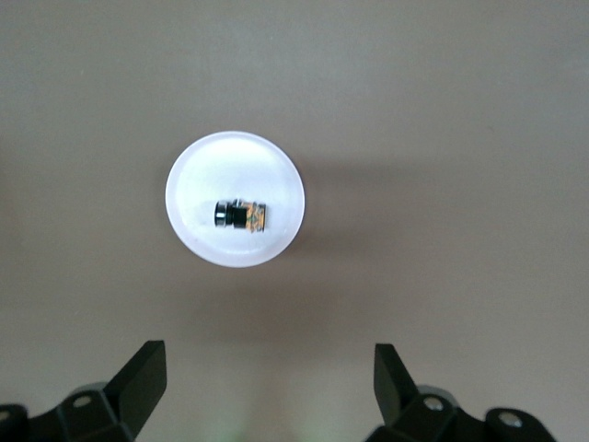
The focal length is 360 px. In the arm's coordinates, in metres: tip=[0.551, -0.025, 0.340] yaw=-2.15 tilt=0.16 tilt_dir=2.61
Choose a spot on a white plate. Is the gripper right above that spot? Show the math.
White plate: at (227, 166)
Going straight down, the gripper lands at: (284, 199)
Offset right in the image ≈ -0.076 m
Offset up in the image ≈ 0.046 m
Image right, in the arm's axes = (cos(yaw), sin(yaw)) = (cos(-2.15), sin(-2.15)) = (-0.547, -0.837)
Image up, in the arm's axes = (-sin(yaw), cos(yaw)) = (0.837, -0.547)
Move = offset right × image right + offset up × image up = -0.076 × (-0.547, -0.837) + 0.046 × (0.837, -0.547) = (0.080, 0.038) m
Target = tip + move = (0.551, -0.025) + (0.080, 0.038) = (0.631, 0.013) m
Distance to move = √(0.080² + 0.038²) = 0.089 m
Lined up (within 0.02 m)? 0.089 ≥ 0.02, so no
